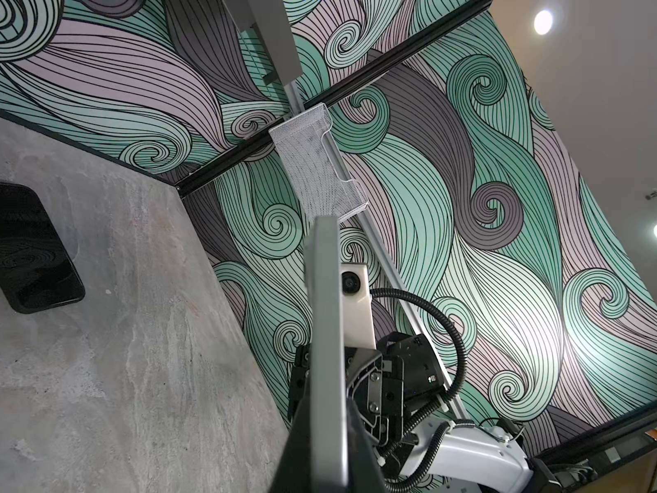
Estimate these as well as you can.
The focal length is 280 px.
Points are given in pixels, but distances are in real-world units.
the spot at pixel (308, 394)–the spot at pixel (118, 144) distance	68.5 cm
the spot at pixel (520, 168) distance to camera	70.3 cm
the spot at pixel (520, 168) → the spot at pixel (421, 411) length	65.6 cm
